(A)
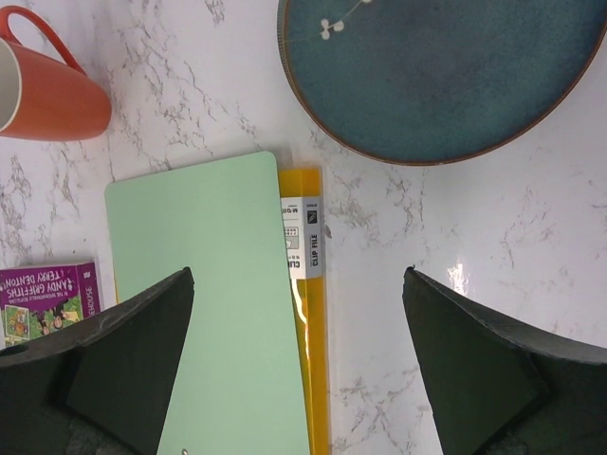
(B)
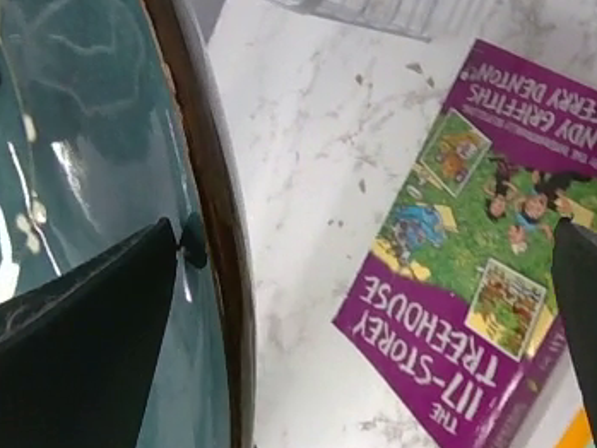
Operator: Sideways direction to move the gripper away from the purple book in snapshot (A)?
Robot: right
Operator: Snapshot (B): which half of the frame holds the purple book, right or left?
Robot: right
